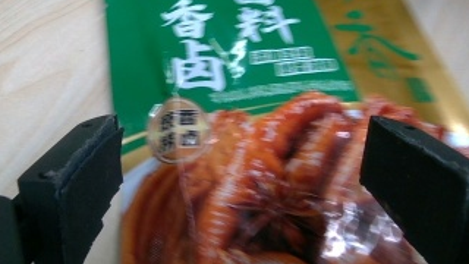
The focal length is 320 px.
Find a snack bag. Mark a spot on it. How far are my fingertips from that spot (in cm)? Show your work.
Where the fingertips would meet: at (242, 131), depth ≈ 11.2 cm
Snack bag: at (271, 50), depth ≈ 13.9 cm
Ahead = object depth − fingertip depth = 13.9 − 11.2 = 2.7 cm
Right of the fingertips ≈ 1.5 cm
Down from the fingertips ≈ -3.4 cm
Distance = √(ahead² + right² + down²) = √(2.7² + 1.5² + (-3.4)²) = 4.6 cm
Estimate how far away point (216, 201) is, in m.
0.104
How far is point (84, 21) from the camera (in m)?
0.150
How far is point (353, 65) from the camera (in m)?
0.141
